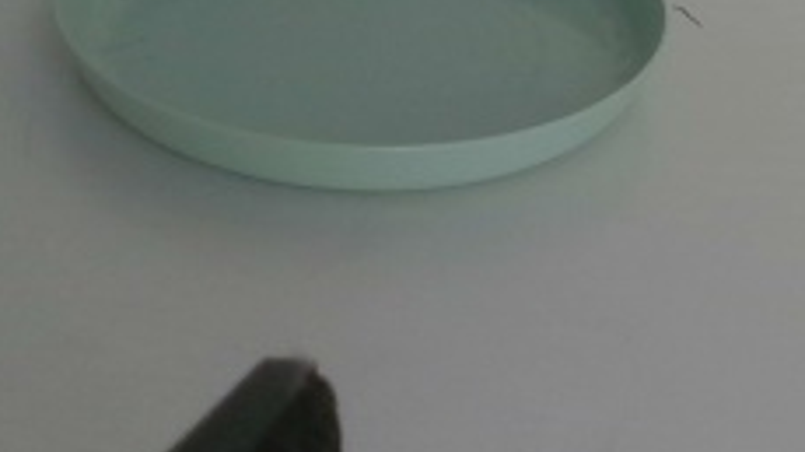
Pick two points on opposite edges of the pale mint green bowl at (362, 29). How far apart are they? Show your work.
Real span ~ 17.9 cm
Edge pixels: (61, 29), (663, 29)
Apparent span = 663 - 61 = 602 px
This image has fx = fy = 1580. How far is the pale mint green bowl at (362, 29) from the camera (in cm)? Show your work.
Depth = focal length * real span / apparent span = 1580 * 17.9 / 602 = 47.0 cm
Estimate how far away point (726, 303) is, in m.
0.40
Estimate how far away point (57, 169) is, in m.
0.42
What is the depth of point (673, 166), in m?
0.45
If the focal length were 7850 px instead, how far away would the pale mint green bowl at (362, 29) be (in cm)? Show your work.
Depth = focal length * real span / apparent span = 7850 * 17.9 / 602 = 233.4 cm
